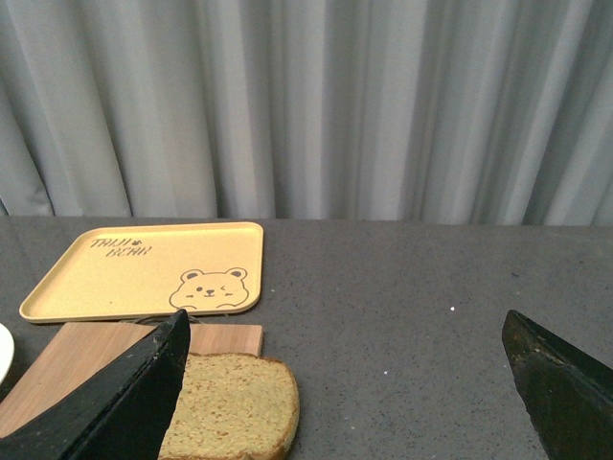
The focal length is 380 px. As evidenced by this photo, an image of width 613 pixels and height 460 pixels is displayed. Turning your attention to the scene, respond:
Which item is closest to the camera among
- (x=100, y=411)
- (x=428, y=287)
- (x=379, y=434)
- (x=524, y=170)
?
(x=100, y=411)

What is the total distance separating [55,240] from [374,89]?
603mm

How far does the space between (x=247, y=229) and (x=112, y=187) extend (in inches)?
10.18

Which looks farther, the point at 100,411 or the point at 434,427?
the point at 434,427

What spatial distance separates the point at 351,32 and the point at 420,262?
37.5 cm

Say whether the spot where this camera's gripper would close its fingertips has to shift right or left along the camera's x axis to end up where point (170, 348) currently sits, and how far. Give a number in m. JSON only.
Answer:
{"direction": "left", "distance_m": 0.039}

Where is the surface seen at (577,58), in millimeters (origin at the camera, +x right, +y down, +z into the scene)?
(410, -268, 575)

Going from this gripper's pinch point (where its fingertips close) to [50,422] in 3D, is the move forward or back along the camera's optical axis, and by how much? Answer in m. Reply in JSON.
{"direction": "back", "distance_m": 0.038}

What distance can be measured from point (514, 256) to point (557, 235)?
126 mm

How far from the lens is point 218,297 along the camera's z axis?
1.682 feet

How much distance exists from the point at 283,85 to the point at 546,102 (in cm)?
42.1

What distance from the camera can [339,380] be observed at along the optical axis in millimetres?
401

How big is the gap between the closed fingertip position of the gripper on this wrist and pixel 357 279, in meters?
0.460

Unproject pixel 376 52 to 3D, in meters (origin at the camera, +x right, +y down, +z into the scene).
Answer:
(0.110, -0.288, 0.598)

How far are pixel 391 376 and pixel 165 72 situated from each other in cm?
53.7

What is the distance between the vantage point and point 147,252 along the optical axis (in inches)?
24.07

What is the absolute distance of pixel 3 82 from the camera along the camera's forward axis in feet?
2.023

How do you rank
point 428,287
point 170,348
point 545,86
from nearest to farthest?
point 170,348 < point 428,287 < point 545,86

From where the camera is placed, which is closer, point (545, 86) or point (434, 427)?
point (434, 427)

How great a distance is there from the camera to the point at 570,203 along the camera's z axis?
0.669 meters

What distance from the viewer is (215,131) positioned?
0.674 metres

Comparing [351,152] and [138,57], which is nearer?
[138,57]

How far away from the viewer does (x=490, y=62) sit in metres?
0.568

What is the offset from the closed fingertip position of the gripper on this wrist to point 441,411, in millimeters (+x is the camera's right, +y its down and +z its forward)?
(123, 150, 270)

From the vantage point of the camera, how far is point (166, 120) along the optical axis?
24.34 inches

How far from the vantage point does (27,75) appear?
1.948 feet

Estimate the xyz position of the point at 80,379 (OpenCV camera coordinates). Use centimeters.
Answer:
(-22.9, 14.6, 38.2)
